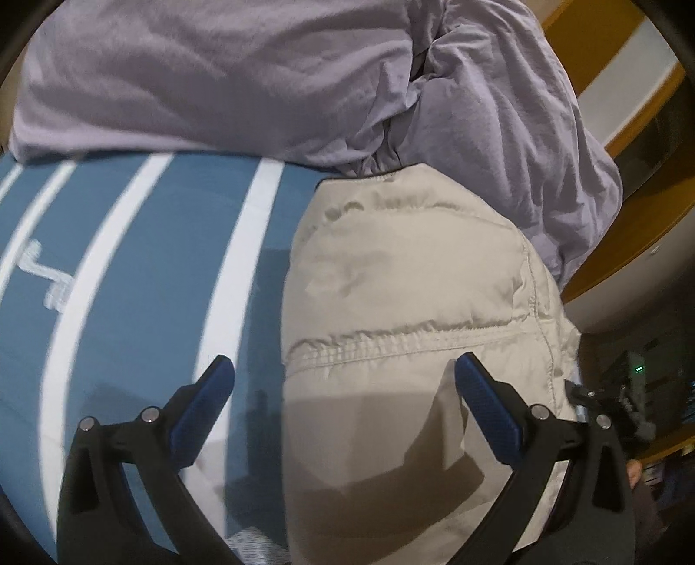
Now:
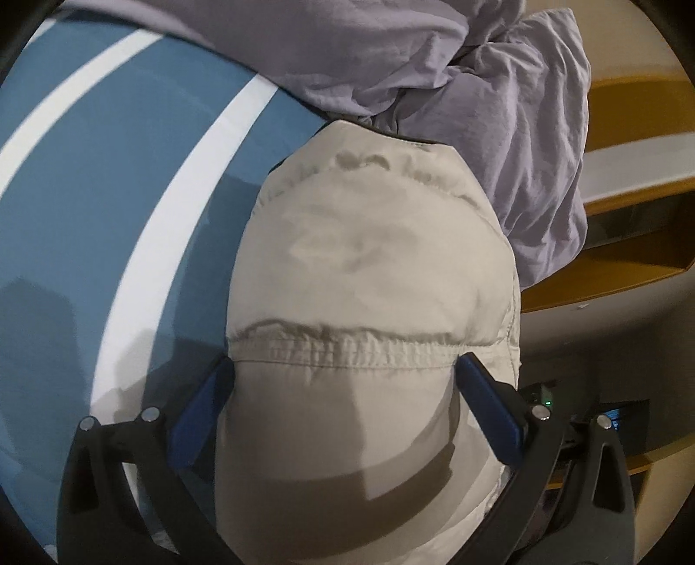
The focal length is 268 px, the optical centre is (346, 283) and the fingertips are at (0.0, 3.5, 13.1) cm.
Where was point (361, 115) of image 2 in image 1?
[363, 158]
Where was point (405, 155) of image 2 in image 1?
[373, 192]
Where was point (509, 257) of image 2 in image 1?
[508, 238]
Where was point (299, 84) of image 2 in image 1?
[300, 154]
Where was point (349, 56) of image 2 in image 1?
[325, 115]
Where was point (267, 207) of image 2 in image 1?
[293, 263]
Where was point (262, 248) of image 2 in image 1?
[289, 297]
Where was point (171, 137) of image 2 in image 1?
[211, 233]
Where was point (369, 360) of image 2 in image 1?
[365, 353]
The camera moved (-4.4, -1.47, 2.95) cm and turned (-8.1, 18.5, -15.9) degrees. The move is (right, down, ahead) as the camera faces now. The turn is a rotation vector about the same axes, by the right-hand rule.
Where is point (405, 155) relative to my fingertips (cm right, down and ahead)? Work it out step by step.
In image 1: (373, 192)
Lens distortion: noticeable, but triangulation still works here
With the camera's turn undone = (373, 192) rotated by (8.1, -18.5, 15.9) degrees = (317, 146)
Parallax in x = 317 - 405 = -88 px
Pixels from centre = 317 - 346 = -29 px
Depth = (focal length · move right - pixels from centre · move ahead) / parallax = (268 · (-4.4) - (-29) · 2.95) / (-88) = (-1179.2 - (-85.55)) / (-88) = -1093.65 / (-88) = 12.4 cm
Right of the camera ≈ 3.0 cm
Down from the camera ≈ -6.6 cm
From the fingertips = (right, down, depth) - fingertips = (3.0, -6.6, 12.4) - (0.0, 3.5, 13.1) = (3.0, -10.1, -0.7) cm
Would closing now pinch that exact spot? no
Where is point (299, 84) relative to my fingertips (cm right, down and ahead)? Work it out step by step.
In image 1: (300, 154)
Lens distortion: too large to triangulate
Depth ≈ 21.1 cm
Right of the camera ≈ -4.7 cm
Down from the camera ≈ -20.0 cm
From the fingertips = (right, down, depth) - fingertips = (-4.7, -20.0, 21.1) - (0.0, 3.5, 13.1) = (-4.7, -23.5, 8.0) cm
Would closing now pinch that exact spot? no
